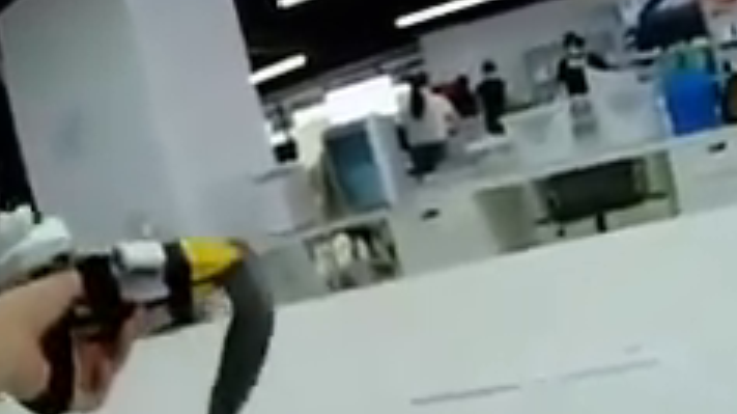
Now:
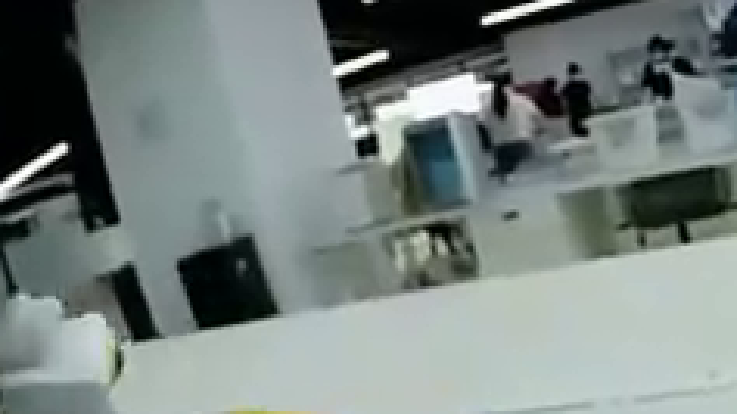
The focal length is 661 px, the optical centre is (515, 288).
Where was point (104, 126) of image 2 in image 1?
[26, 141]
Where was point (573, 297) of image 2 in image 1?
[496, 288]
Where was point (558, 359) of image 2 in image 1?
[482, 346]
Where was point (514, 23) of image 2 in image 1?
[430, 24]
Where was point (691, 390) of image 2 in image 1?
[610, 367]
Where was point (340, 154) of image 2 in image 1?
[260, 160]
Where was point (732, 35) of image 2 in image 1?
[647, 29]
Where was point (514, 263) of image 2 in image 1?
[435, 260]
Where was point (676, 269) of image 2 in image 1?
[596, 257]
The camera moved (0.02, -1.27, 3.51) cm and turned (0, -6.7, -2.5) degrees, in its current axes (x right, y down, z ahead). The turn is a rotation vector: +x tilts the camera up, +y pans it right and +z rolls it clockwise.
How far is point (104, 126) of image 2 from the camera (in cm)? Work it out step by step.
Same point in image 1: (26, 141)
Lens distortion: too large to triangulate
Depth ~ 311.9 cm
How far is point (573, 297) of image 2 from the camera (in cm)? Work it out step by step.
Same point in image 1: (496, 288)
Lens distortion: small
Corrected for the turn = (496, 288) rotated by (0, 6.7, 2.5) degrees = (573, 289)
Parallax in y = 289 - 297 = -8 px, too small to triangulate
Depth ~ 106.1 cm
